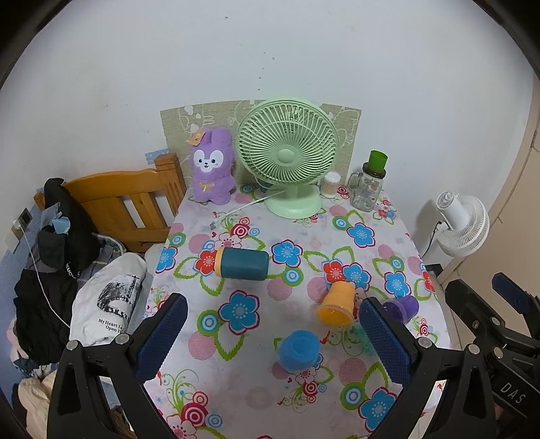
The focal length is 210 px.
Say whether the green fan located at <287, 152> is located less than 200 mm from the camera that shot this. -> no
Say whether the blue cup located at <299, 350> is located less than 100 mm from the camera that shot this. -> no
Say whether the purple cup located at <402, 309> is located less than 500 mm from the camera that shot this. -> yes
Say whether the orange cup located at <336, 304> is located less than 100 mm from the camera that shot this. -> no
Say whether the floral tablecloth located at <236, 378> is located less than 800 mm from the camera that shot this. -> yes
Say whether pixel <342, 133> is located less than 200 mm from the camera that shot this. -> no
